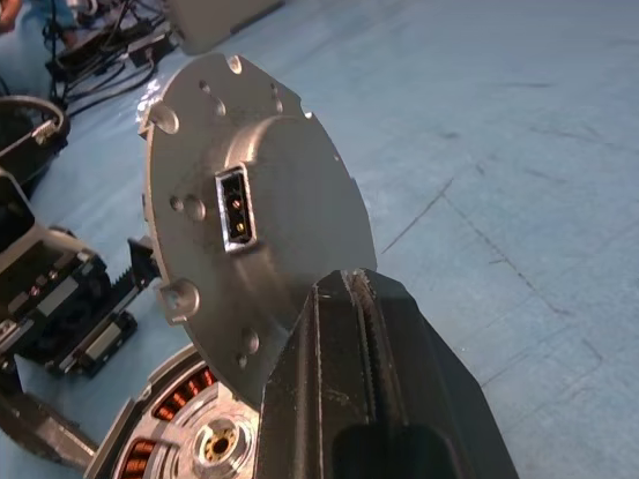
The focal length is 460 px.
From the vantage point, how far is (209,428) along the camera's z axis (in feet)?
0.481

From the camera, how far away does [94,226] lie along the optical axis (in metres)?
0.343

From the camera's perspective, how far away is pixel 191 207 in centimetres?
9.4

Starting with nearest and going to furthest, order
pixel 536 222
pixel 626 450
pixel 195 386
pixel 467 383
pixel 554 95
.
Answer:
pixel 467 383 < pixel 626 450 < pixel 195 386 < pixel 536 222 < pixel 554 95

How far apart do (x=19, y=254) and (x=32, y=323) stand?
3.6cm

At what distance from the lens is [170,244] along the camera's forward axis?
0.087 meters

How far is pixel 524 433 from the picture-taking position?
138 millimetres

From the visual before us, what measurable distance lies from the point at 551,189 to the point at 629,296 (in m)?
0.067

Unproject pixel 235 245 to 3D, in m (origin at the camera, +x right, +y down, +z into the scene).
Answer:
(-0.018, 0.001, 0.096)

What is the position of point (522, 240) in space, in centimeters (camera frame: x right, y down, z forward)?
(8.6, 0.1, 19.6)

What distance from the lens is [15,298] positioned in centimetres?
20.9

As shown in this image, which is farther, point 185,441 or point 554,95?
point 554,95

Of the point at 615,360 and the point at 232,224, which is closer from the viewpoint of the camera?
the point at 232,224

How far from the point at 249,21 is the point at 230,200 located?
0.664 meters

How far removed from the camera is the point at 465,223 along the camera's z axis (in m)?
0.216

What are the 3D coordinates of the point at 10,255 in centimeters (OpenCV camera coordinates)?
(-15.1, 0.8, 21.5)

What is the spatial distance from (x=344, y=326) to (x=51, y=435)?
0.172 m

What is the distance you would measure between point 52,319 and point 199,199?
172 millimetres

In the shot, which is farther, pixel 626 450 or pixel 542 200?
pixel 542 200

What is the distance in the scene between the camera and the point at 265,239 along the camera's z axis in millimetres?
98

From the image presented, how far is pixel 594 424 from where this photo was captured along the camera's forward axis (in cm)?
13.4

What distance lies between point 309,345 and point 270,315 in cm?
3.2

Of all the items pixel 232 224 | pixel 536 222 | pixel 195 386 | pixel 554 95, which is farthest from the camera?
pixel 554 95
